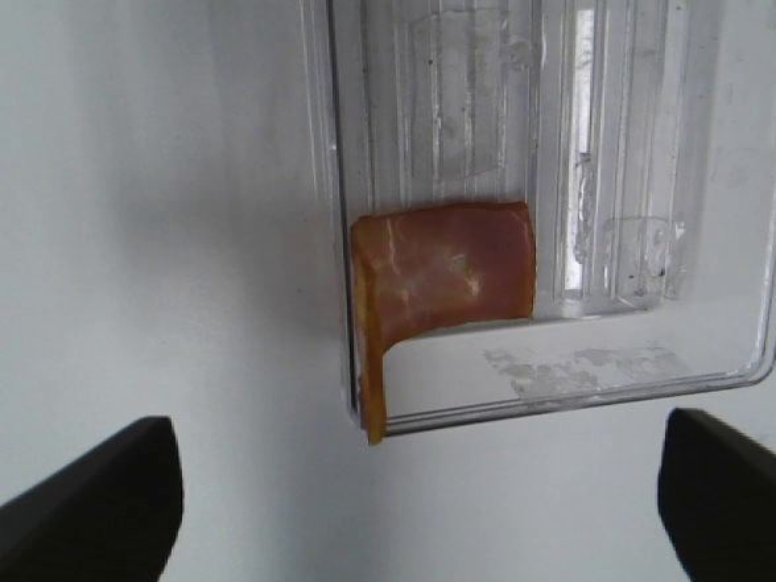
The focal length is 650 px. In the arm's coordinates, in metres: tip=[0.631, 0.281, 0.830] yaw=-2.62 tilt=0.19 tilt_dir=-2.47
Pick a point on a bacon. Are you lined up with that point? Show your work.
Bacon: at (453, 264)
Where the gripper would land: (395, 389)
Offset right in the picture ~ 0.031 m
Offset up in the picture ~ 0.006 m
Picture right, in the arm's axes = (cos(yaw), sin(yaw)) = (cos(-2.62), sin(-2.62)) = (-0.867, -0.498)
Picture up, in the arm's axes = (-sin(yaw), cos(yaw)) = (0.498, -0.867)
Move = offset right * picture right + offset up * picture up = 0.031 * (-0.867, -0.498) + 0.006 * (0.498, -0.867) = (-0.024, -0.021) m
Goal = tip + move = (0.631, 0.281) + (-0.024, -0.021) = (0.607, 0.260) m
Distance to move = sqrt((-0.024)**2 + (-0.021)**2) = 0.032 m
Lined up (within 0.02 m)? 0.032 >= 0.02, so no
